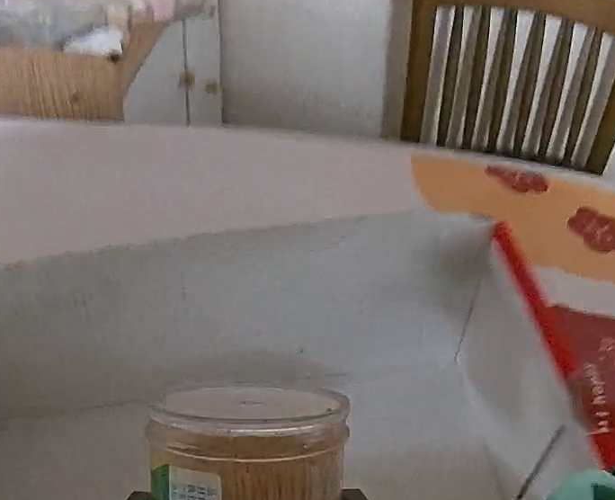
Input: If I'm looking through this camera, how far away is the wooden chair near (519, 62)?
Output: 45.5 inches
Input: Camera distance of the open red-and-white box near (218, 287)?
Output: 12.3 inches
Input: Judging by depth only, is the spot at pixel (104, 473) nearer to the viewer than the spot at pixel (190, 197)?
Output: yep
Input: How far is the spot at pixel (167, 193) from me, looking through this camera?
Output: 19.7 inches
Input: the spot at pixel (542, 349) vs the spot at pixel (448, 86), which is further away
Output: the spot at pixel (448, 86)
